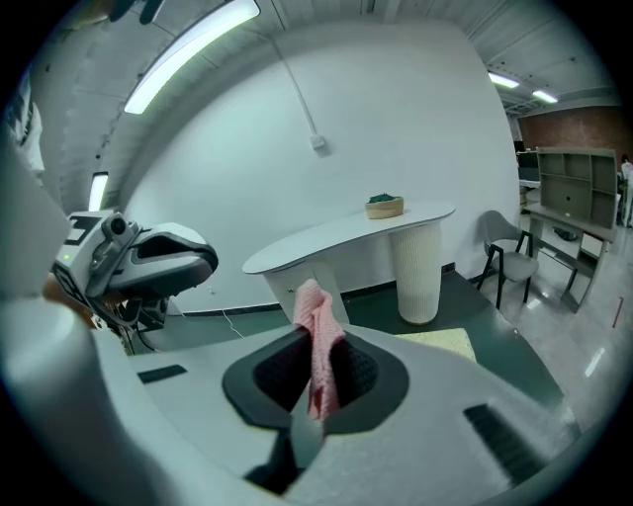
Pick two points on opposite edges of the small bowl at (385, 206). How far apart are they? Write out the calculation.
True size ≈ 19.3 cm
Edge pixels: (366, 206), (403, 206)
Size in pixels = 403 - 366 = 37 px
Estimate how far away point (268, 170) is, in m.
1.062
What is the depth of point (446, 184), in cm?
89.8
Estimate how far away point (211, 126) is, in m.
0.953
